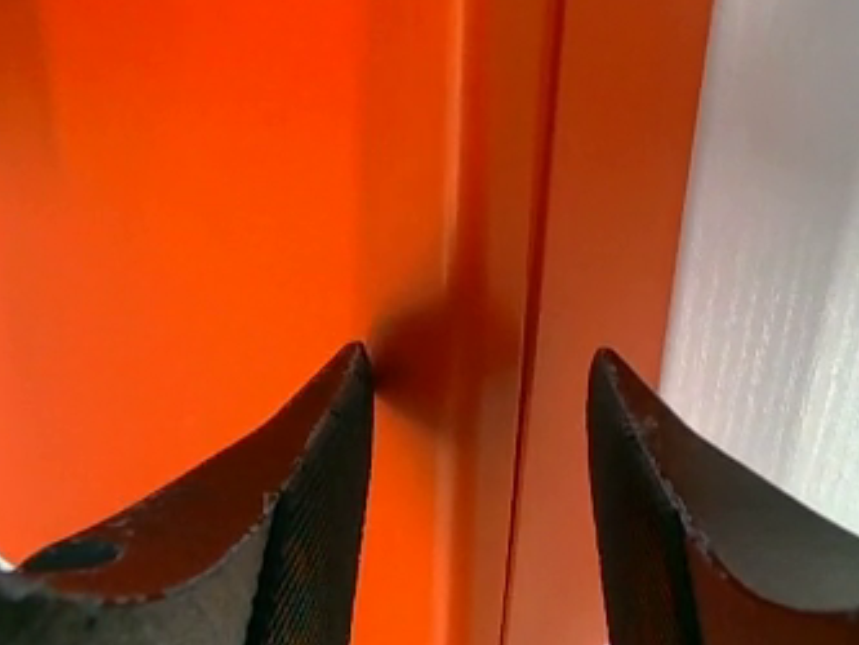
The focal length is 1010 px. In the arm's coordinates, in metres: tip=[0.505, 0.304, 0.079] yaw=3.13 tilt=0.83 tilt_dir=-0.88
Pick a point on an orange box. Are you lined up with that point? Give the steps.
Orange box: pixel (303, 70)
Spot straight below the gripper: (480, 373)
Gap right in the image ≈ -0.022 m
Gap up in the image ≈ 0.044 m
Image right, in the arm's axes = (cos(yaw), sin(yaw)) = (cos(3.13), sin(3.13)) = (-1.000, 0.012)
Image up, in the arm's axes = (-sin(yaw), cos(yaw)) = (-0.012, -1.000)
Move = gap right * image right + gap up * image up = -0.022 * (-1.000, 0.012) + 0.044 * (-0.012, -1.000) = (0.021, -0.044) m
New position = tip + move = (0.505, 0.304) + (0.021, -0.044) = (0.526, 0.260) m
Length of the move = sqrt(0.021^2 + (-0.044)^2) = 0.049 m
Lined up (within 0.02 m)? 0.049 >= 0.02, so no
